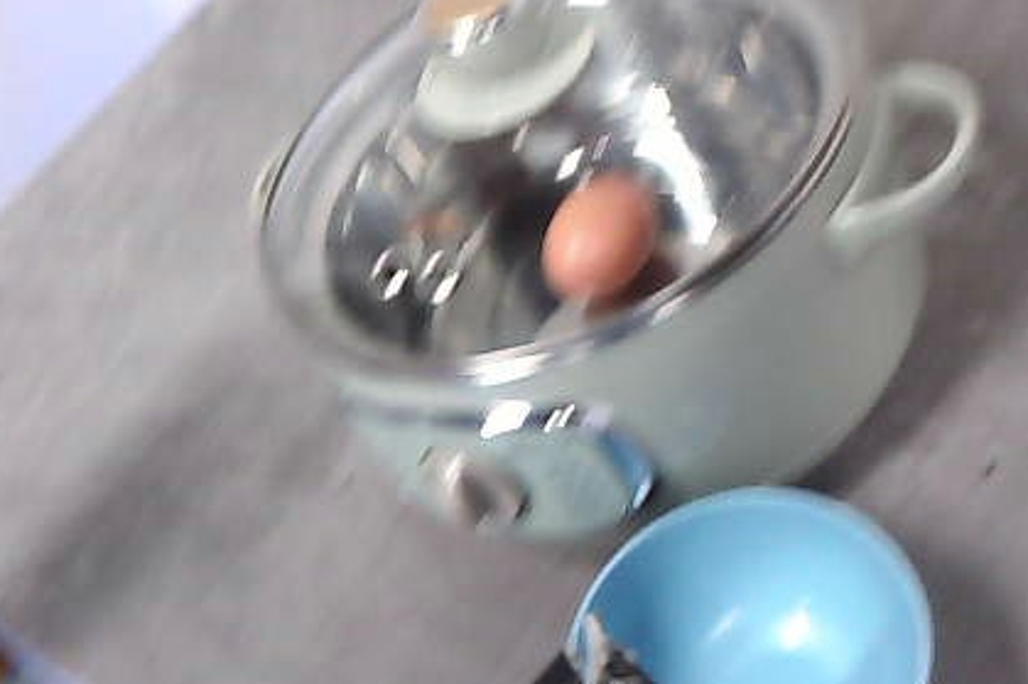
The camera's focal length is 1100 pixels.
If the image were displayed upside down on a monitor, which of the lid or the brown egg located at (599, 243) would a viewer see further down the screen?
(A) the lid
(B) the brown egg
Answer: A
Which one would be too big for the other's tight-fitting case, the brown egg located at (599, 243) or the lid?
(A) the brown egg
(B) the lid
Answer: B
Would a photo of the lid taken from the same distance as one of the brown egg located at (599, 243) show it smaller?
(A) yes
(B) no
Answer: B
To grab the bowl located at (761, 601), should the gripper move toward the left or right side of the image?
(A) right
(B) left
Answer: A
